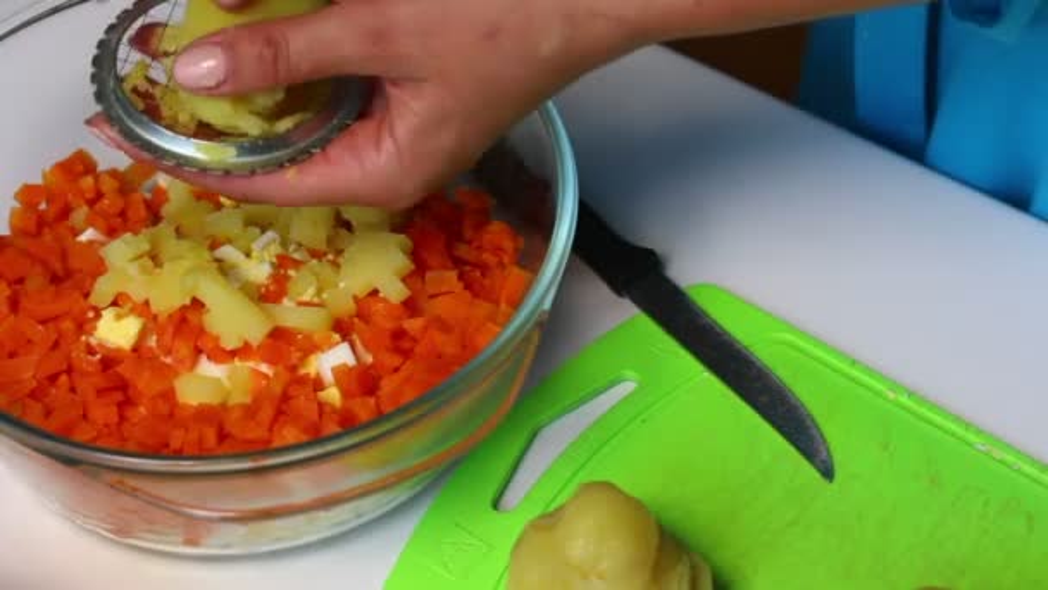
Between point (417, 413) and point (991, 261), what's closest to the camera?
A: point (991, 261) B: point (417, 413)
B
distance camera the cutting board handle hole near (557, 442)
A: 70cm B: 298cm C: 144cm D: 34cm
A
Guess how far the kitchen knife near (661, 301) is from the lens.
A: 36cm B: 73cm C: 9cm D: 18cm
B
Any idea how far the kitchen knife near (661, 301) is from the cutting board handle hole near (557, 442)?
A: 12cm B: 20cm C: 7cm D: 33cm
C
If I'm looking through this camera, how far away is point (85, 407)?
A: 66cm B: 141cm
A
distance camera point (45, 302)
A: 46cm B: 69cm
B
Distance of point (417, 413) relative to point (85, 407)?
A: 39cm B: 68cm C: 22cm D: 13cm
D
